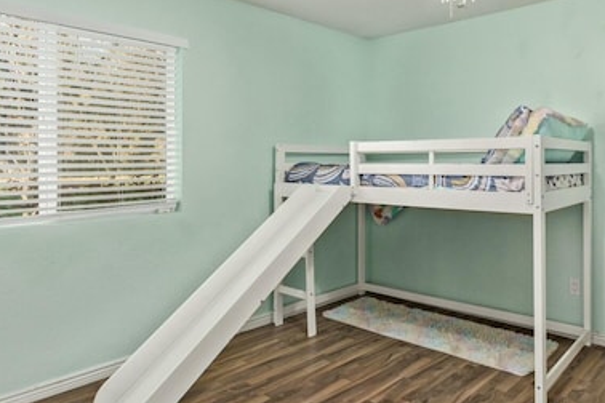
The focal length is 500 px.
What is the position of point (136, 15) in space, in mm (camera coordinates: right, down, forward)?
(-983, -1126, 3033)

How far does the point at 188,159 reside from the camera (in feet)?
10.9

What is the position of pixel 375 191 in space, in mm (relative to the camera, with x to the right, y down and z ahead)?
(468, -71, 3139)

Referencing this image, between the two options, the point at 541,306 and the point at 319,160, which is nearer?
the point at 541,306

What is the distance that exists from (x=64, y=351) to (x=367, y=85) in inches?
123

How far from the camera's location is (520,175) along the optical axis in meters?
2.45

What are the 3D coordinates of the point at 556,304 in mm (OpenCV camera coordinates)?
(1796, 725, 3441)

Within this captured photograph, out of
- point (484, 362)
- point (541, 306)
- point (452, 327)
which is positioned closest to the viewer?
point (541, 306)

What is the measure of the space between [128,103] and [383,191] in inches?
64.0

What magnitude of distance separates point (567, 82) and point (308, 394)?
2612mm

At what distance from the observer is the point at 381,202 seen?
3121mm

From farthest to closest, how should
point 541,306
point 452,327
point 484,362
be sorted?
point 452,327
point 484,362
point 541,306

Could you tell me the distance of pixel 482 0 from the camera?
10.9ft

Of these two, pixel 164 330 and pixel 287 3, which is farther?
pixel 287 3

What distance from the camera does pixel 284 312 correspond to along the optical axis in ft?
13.2

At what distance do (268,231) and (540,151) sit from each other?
176cm

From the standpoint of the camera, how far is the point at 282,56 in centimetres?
383

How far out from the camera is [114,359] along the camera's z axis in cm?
310

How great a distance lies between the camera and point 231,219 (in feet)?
11.8

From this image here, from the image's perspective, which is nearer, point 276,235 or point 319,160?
point 276,235

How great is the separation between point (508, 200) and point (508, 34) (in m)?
1.67

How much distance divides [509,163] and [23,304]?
2.60m

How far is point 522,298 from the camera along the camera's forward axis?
362 cm
